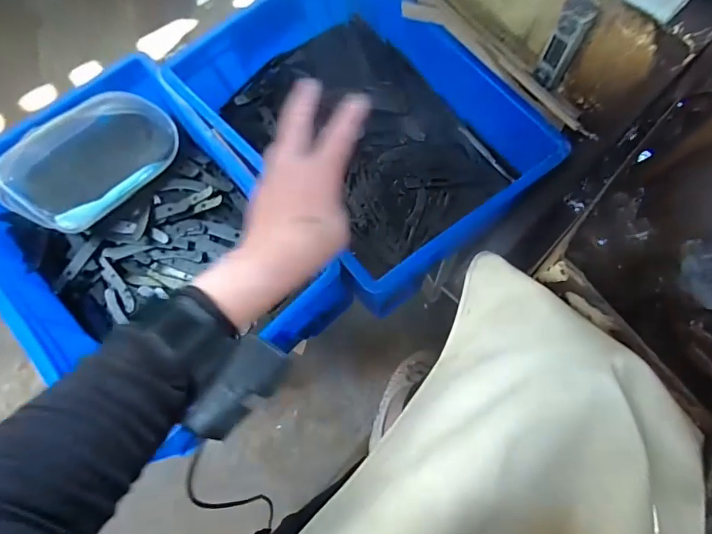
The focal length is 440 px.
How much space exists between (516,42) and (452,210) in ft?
0.749

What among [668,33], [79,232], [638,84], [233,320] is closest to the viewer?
[233,320]

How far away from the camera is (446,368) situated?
41.1 cm

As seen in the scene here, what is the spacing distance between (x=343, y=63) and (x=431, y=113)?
15.0 cm

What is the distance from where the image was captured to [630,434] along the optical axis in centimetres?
31.2

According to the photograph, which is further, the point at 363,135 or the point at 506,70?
the point at 363,135

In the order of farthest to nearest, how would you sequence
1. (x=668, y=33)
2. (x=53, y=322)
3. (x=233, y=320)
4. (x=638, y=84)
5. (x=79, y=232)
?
(x=79, y=232) > (x=53, y=322) > (x=638, y=84) > (x=668, y=33) > (x=233, y=320)

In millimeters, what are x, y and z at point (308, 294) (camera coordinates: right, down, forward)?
(-47, 30, 478)

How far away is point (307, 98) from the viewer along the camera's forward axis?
0.364 meters

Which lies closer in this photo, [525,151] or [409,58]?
[525,151]

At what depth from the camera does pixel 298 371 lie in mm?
1189

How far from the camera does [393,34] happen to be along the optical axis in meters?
0.652

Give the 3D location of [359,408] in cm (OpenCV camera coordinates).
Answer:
(1.5, 38.6, 118.6)

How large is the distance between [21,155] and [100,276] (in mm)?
158

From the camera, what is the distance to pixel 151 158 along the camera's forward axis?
62.0 cm

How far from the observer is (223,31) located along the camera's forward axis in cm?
59.6

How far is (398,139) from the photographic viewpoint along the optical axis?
63.6 centimetres

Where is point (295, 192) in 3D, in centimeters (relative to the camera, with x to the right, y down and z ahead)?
(-4.3, -5.5, 33.7)

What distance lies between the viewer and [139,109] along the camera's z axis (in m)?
0.606

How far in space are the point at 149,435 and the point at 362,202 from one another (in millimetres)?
410

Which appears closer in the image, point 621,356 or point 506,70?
point 621,356

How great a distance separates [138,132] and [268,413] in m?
0.797

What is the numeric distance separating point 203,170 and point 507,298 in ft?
1.472
